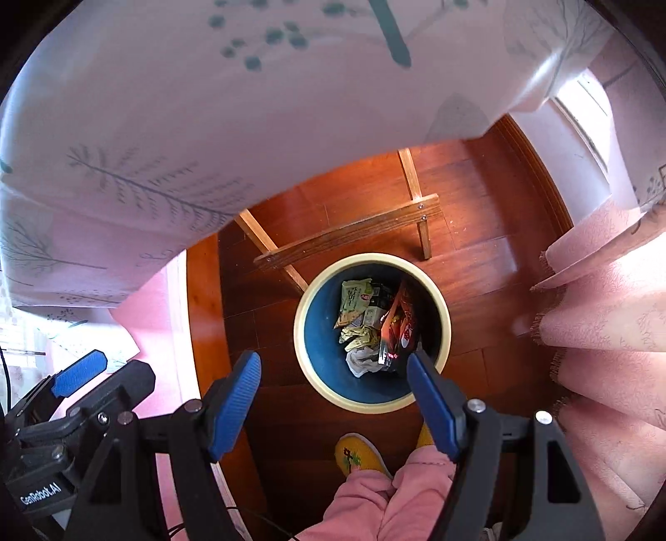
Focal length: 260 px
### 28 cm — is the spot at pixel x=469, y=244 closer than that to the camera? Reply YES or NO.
NO.

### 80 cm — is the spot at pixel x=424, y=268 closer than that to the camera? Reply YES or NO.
YES.

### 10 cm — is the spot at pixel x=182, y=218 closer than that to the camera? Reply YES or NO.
NO.

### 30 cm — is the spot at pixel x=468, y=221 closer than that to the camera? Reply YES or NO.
NO.

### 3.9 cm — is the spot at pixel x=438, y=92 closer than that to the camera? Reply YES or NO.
NO.

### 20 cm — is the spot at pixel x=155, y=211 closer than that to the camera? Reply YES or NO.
YES.

